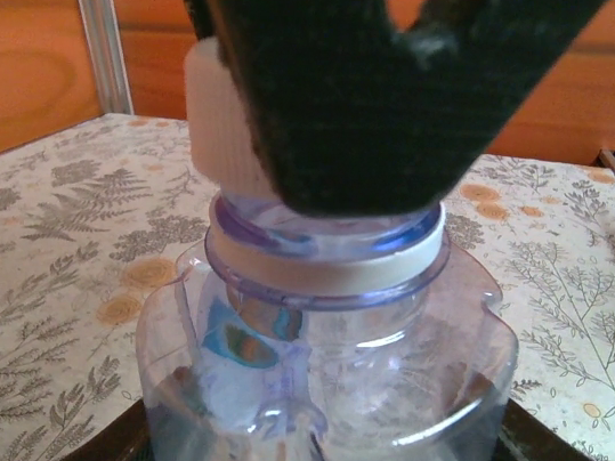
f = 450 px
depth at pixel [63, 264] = 34 cm
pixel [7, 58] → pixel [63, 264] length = 40 cm
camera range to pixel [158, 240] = 37 cm
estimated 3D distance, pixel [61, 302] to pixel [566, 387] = 32 cm
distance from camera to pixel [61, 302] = 30 cm
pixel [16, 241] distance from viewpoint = 37 cm
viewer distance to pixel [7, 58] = 58 cm
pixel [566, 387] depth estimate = 24 cm
